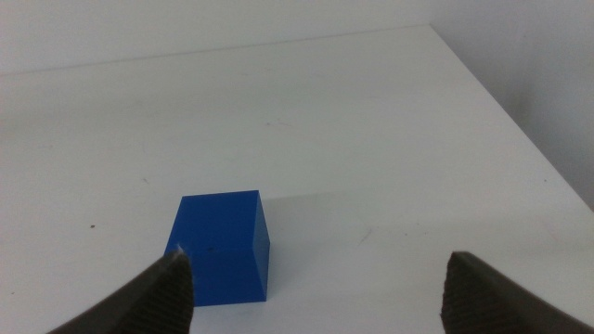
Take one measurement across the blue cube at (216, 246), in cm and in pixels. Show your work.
Actual span ≈ 7.1 cm
Opposite edges: (213, 194), (221, 304)
Apparent span = √((221 - 213)² + (304 - 194)²) = 110 px
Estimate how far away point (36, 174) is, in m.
0.407
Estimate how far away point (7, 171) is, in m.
0.417
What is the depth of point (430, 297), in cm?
25.9
